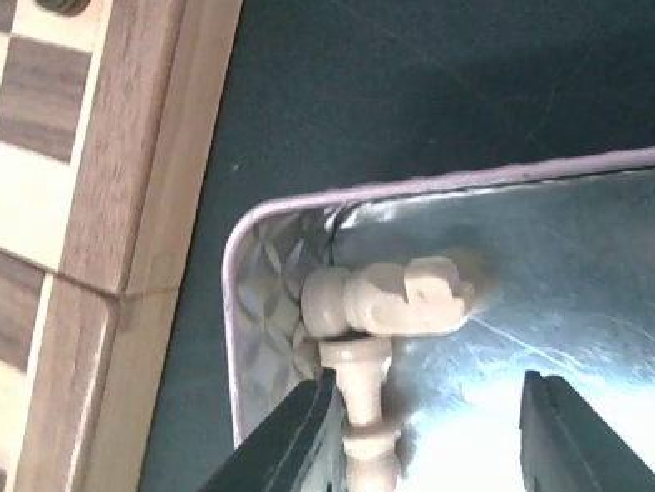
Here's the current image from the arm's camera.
<question>Left or right: where is the board at (50, 137) relative to the jaws?
Options: right | left</question>
<answer>left</answer>
<question>Advance the TCP 3 centimeters along its approach direction: would it remain short of the pale beige pawn at (421, 298)?
Options: Yes | No</question>
<answer>Yes</answer>
<question>How far must I push the gripper forward so the fingertips line up with the board at (50, 137)?
Options: 8.6 centimeters | 2.5 centimeters | 16.0 centimeters | 4.7 centimeters</question>
<answer>8.6 centimeters</answer>
<question>wrist cam: the board at (50, 137) above or below the jaws' center line, how far
I need it in cm.</question>
<answer>Up 0.8 centimeters</answer>
